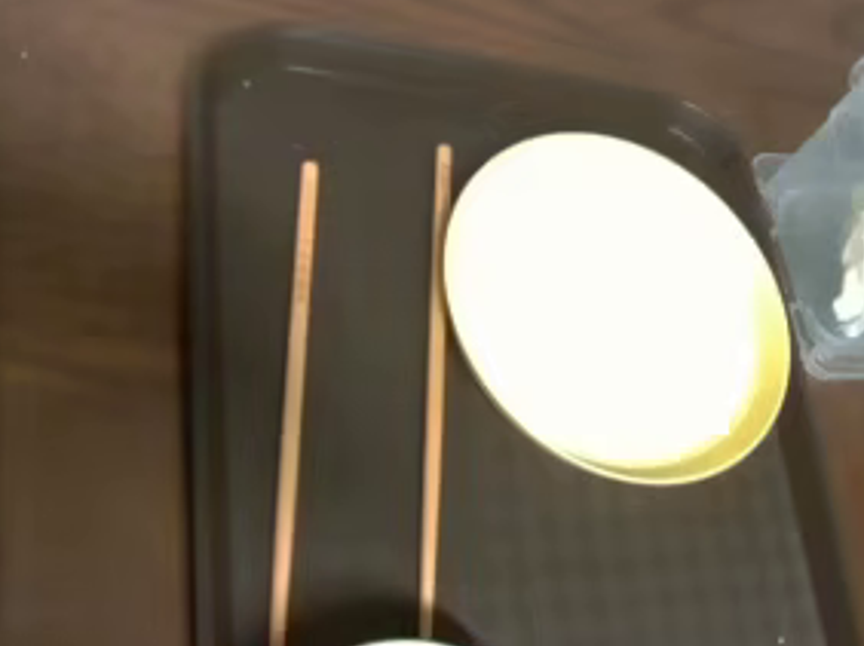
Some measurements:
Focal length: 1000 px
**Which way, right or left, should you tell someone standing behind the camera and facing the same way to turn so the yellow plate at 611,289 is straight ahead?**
right

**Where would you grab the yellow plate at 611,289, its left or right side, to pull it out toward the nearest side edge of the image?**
right

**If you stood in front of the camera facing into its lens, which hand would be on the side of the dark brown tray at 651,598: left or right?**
left

